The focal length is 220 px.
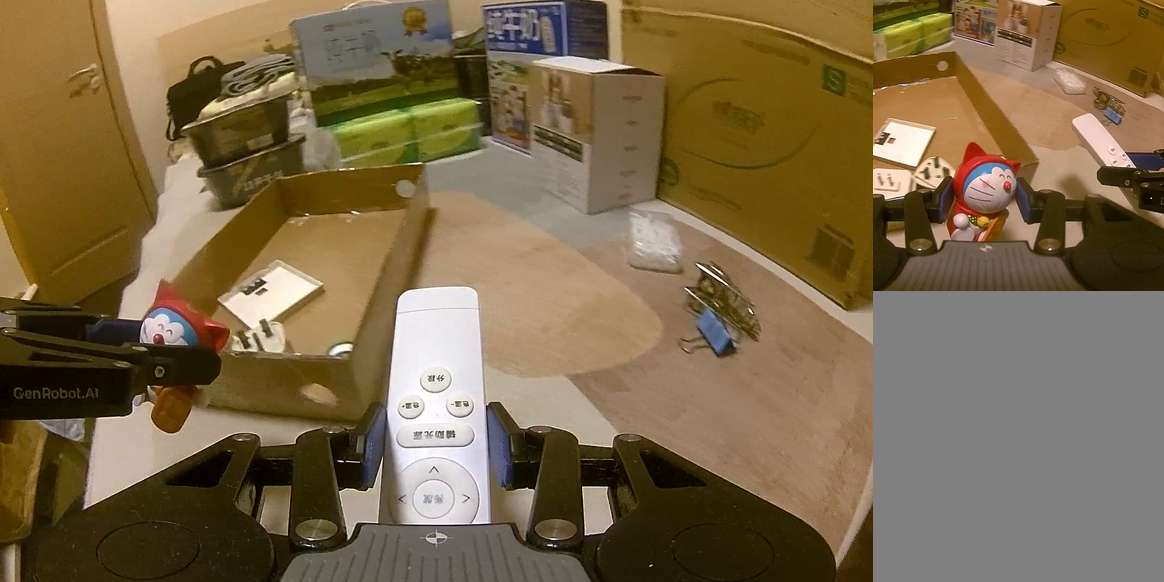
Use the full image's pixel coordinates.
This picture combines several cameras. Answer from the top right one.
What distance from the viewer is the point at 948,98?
1.342ft

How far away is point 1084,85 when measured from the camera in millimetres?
504

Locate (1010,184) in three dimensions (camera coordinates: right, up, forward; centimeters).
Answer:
(-0.4, -2.4, 13.4)

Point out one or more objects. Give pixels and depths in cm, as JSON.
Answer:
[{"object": "Doraemon figurine", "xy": [984, 187], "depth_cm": 13.0}, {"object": "cardboard tray", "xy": [991, 115], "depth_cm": 33.9}]

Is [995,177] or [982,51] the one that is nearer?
[995,177]

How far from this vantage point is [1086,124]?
0.237 meters

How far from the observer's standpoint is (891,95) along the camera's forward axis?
382 mm

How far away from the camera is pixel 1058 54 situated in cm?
62.8

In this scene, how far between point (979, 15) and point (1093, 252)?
0.715 meters

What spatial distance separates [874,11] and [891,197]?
49.5cm

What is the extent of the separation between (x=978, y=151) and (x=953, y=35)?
0.693 m

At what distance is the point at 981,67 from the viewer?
53.3cm

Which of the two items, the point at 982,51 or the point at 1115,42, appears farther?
the point at 982,51

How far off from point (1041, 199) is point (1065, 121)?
13.10 inches

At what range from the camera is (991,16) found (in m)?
0.591

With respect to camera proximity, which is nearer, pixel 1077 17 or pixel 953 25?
pixel 1077 17

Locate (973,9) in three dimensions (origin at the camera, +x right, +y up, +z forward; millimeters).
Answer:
(-131, 434, 595)

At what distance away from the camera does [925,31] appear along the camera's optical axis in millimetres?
522
